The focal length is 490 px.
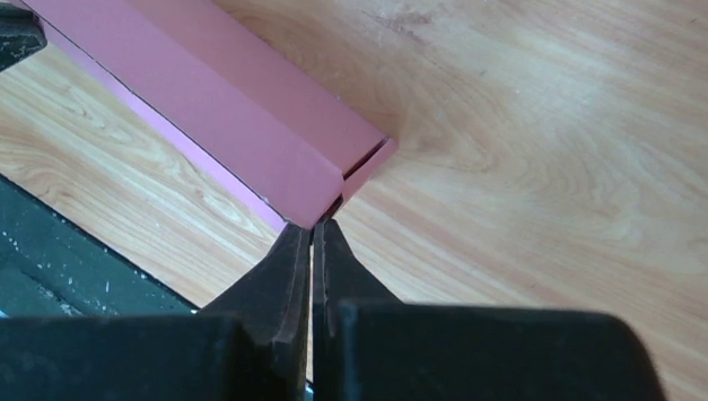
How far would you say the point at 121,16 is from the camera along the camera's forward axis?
6.09 inches

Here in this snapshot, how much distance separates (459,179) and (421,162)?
1.8cm

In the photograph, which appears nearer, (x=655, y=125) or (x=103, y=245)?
(x=655, y=125)

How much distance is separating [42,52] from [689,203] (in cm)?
32.9

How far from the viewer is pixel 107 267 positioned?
1.015 ft

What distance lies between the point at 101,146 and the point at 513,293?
23.9 centimetres

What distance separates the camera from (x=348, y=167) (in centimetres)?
15.7

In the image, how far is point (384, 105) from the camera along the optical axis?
0.214 meters

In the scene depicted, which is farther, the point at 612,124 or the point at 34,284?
the point at 34,284

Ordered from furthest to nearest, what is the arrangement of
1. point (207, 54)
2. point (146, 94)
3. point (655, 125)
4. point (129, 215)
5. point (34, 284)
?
point (34, 284)
point (129, 215)
point (655, 125)
point (207, 54)
point (146, 94)

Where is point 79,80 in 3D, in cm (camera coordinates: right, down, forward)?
(-15.9, -6.9, 26.4)

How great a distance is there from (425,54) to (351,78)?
3.4cm

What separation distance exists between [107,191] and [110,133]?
3.9 cm

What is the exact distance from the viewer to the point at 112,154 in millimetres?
275

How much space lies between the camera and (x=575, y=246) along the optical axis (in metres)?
0.212

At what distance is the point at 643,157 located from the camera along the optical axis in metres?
0.192

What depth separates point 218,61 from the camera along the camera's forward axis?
164 millimetres

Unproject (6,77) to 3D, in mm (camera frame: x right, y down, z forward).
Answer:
(-219, -77, 281)

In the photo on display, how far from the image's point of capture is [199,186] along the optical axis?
263 millimetres

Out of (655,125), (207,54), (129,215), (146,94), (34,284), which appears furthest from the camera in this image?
(34,284)

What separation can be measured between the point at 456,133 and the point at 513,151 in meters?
0.024

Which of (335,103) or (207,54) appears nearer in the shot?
(207,54)

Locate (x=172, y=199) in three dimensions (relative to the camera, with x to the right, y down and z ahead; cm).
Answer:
(-10.6, -0.1, 27.3)
